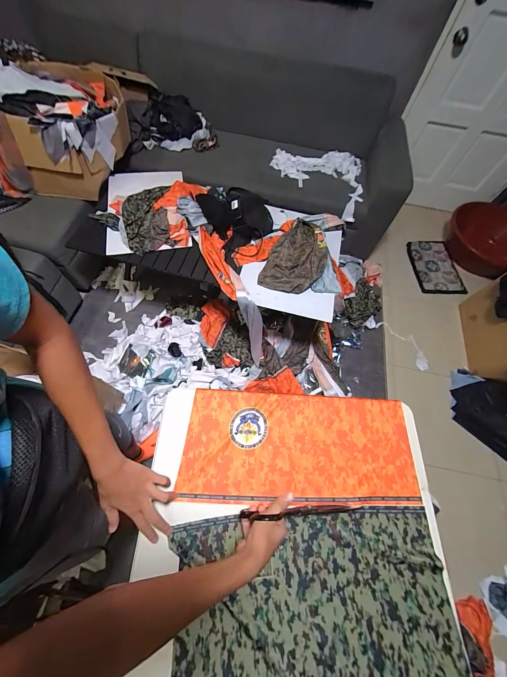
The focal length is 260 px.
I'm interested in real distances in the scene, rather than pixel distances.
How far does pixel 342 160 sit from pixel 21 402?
1901 millimetres

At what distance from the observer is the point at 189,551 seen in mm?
472

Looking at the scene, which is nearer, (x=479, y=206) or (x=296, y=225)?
(x=296, y=225)

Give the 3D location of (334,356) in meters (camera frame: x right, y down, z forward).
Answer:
(0.458, 0.099, 1.435)

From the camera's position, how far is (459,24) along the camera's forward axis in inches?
49.42

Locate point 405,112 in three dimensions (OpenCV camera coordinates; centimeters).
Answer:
(93.5, -138.4, 156.5)

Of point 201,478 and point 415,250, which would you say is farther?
point 415,250

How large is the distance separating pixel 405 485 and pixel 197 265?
3.443ft

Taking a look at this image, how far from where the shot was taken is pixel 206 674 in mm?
412

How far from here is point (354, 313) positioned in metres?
1.50

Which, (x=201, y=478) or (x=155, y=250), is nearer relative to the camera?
(x=201, y=478)

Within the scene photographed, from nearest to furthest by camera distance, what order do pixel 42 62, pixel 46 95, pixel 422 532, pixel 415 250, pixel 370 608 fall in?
pixel 370 608 → pixel 422 532 → pixel 46 95 → pixel 42 62 → pixel 415 250

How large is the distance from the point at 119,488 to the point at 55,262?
1.30m

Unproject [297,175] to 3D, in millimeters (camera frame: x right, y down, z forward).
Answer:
(265, -977, 1535)

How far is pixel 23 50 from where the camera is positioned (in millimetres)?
1288

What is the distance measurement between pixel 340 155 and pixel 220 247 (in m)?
1.12

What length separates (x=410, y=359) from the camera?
1.52m

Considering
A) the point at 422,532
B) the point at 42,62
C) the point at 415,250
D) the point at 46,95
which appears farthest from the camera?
the point at 415,250

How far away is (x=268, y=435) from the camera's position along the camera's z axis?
0.57m

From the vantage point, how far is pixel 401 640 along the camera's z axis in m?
0.45

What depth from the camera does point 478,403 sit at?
138.1 cm

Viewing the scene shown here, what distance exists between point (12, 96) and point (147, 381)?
1.31m

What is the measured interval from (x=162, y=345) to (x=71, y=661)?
46.88 inches
